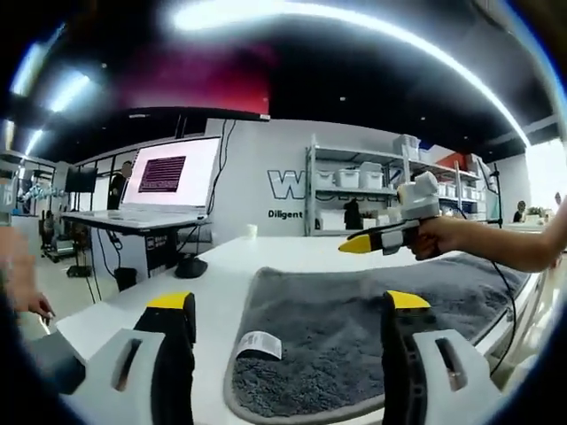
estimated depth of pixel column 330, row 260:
567 millimetres
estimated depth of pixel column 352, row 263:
517 millimetres
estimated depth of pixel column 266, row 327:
188 millimetres
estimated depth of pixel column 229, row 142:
2770 millimetres
